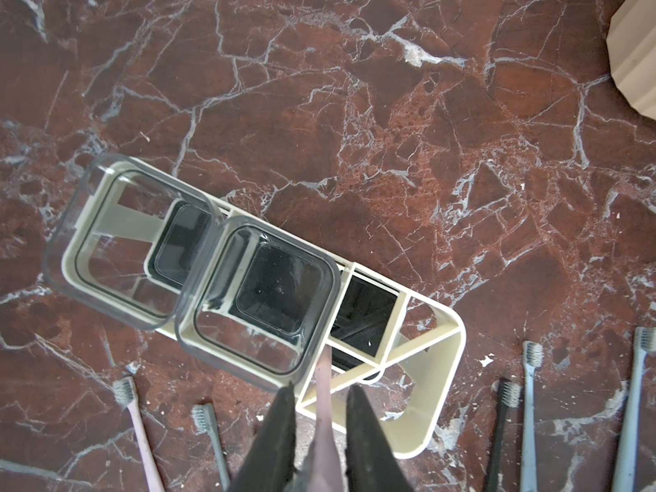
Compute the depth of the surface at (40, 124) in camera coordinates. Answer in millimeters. 256 millimeters.
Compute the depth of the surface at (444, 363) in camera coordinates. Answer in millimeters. 162 millimeters.
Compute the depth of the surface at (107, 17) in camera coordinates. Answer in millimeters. 268 millimeters.
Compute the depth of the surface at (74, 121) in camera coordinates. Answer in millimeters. 258 millimeters.
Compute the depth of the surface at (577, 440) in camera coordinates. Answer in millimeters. 270 millimeters.
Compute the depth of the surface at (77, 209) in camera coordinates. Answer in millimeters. 159 millimeters.
